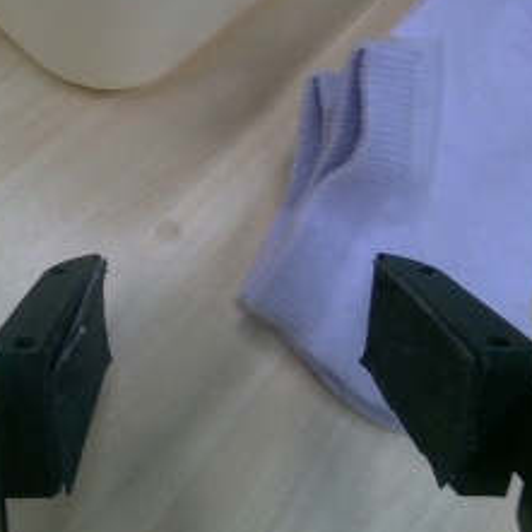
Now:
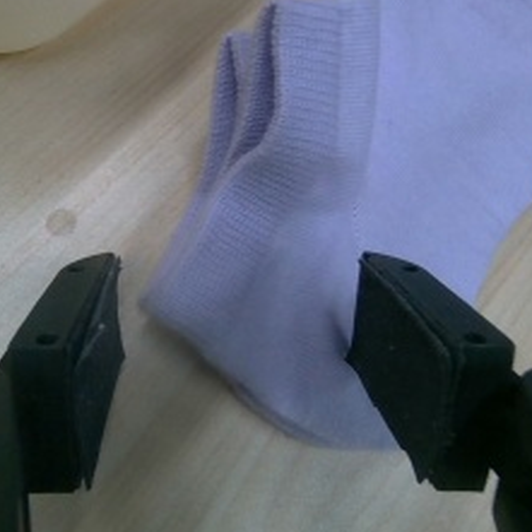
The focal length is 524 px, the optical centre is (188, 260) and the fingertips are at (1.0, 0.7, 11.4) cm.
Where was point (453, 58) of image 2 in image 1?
[501, 93]
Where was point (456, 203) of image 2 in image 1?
[509, 219]
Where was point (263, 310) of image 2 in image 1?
[345, 307]
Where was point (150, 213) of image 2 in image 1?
[241, 224]
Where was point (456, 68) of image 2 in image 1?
[504, 102]
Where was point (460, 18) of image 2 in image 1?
[505, 58]
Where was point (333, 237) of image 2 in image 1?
[403, 246]
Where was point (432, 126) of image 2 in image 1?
[485, 152]
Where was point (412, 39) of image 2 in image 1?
[464, 77]
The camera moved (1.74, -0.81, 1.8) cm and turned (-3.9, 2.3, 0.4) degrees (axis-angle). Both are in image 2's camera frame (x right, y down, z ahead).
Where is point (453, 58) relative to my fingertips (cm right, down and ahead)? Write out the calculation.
Same point in image 1: (501, 93)
Lens distortion: small
With the camera's turn undone = (501, 93) rotated by (3.9, -2.3, -0.4) degrees = (479, 55)
Disparity in x = 479 − 453 = 26 px
Pixels from centre = 479 − 188 = 291 px
Depth = (focal length × move right − pixels from centre × move ahead) / disparity = (524 × 1.74 − 291 × 1.8) / 26 = (911.76 − 523.8) / 26 = 387.96 / 26 = 14.9 cm
Right of the camera = (x − centre x) × depth / focal length = (453 − 188) × 14.9 / 524 = 7.5 cm
Down from the camera = (y − centre y) × depth / focal length = (58 − 260) × 14.9 / 524 = -5.7 cm
Offset = (right, down, depth) − fingertips = (7.5, -5.7, 14.9) − (1.0, 0.7, 11.4) = (6.5, -6.4, 3.5) cm
Between the fingers? no
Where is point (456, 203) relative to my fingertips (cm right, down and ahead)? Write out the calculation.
Same point in image 1: (509, 219)
Lens distortion: small
With the camera's turn undone = (509, 219) rotated by (3.9, -2.3, -0.4) degrees = (483, 182)
Disparity in x = 483 − 456 = 27 px
Pixels from centre = 483 − 188 = 295 px
Depth = (focal length × move right − pixels from centre × move ahead) / disparity = (524 × 1.74 − 295 × 1.8) / 27 = (911.76 − 531) / 27 = 380.76 / 27 = 14.1 cm
Right of the camera = (x − centre x) × depth / focal length = (456 − 188) × 14.1 / 524 = 7.2 cm
Down from the camera = (y − centre y) × depth / focal length = (203 − 260) × 14.1 / 524 = -1.5 cm
Offset = (right, down, depth) − fingertips = (7.2, -1.5, 14.1) − (1.0, 0.7, 11.4) = (6.2, -2.2, 2.7) cm
Between the fingers? no
